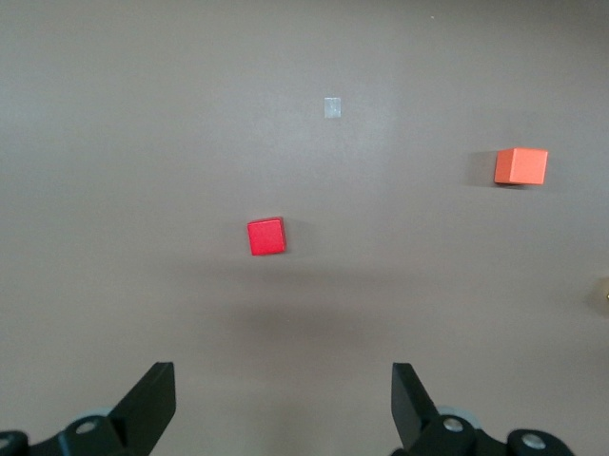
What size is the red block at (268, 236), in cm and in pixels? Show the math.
Actual size ≈ 5.2 cm
Edges: (249, 239), (284, 234)
Size in pixels = √((284 − 249)² + (239 − 234)²) = 35 px
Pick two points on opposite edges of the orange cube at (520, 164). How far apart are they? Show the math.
Actual size ≈ 5.1 cm
Edges: (519, 183), (522, 148)
Size in pixels = √((522 − 519)² + (183 − 148)²) = 35 px
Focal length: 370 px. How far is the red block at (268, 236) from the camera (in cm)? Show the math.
Depth = focal length × actual size / size in pixels = 370 × 5.2 / 35 = 55.0 cm
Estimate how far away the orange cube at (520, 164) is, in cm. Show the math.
Depth = focal length × actual size / size in pixels = 370 × 5.1 / 35 = 53.9 cm
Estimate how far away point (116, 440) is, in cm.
9.9
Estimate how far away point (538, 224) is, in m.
0.58
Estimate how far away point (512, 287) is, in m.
0.59
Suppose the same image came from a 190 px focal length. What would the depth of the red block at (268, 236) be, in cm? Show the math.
Depth = focal length × actual size / size in pixels = 190 × 5.2 / 35 = 28.2 cm
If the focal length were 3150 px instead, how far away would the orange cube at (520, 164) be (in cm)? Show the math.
Depth = focal length × actual size / size in pixels = 3150 × 5.1 / 35 = 459.0 cm
